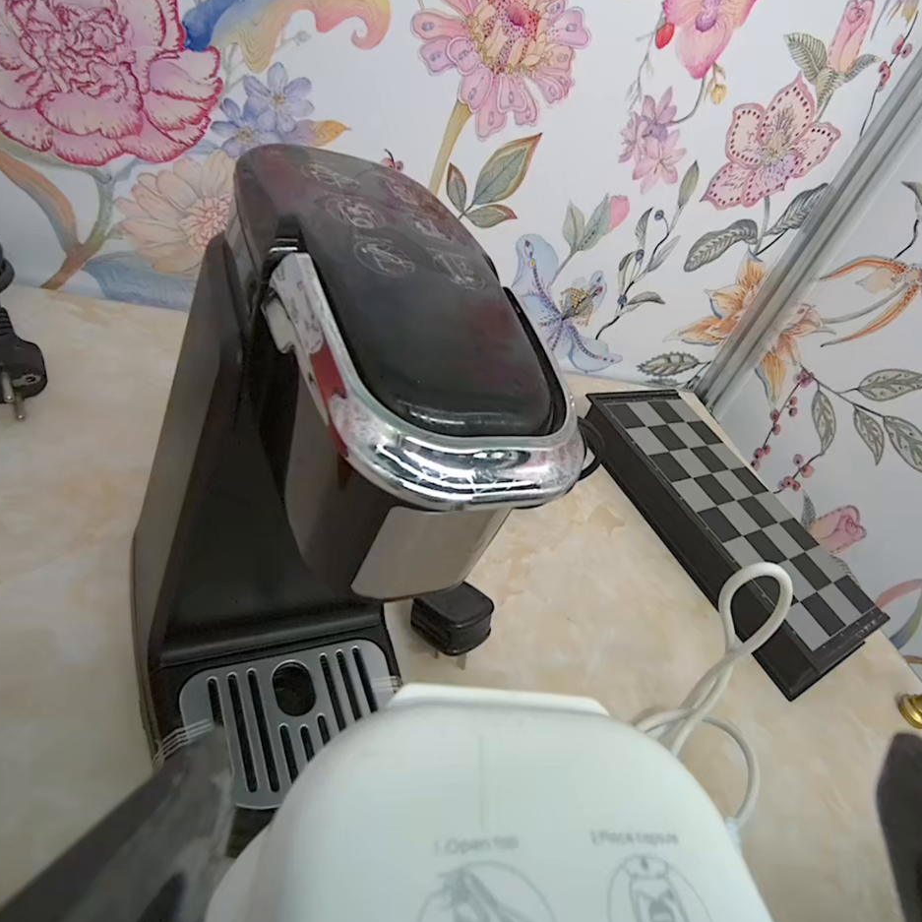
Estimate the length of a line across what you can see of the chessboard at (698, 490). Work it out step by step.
Physical span ≈ 31.3 cm
Opposite edges: (617, 393), (839, 660)
Span in the image = √((839 - 617)² + (660 - 393)²) = 347 px
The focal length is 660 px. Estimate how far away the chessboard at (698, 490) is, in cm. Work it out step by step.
Depth = focal length × physical span / span in the image = 660 × 31.3 / 347 = 59.5 cm
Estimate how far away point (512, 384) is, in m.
0.23
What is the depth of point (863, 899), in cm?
42.5
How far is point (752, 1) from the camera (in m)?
0.63
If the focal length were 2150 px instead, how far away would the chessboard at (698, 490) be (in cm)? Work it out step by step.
Depth = focal length × physical span / span in the image = 2150 × 31.3 / 347 = 193.9 cm
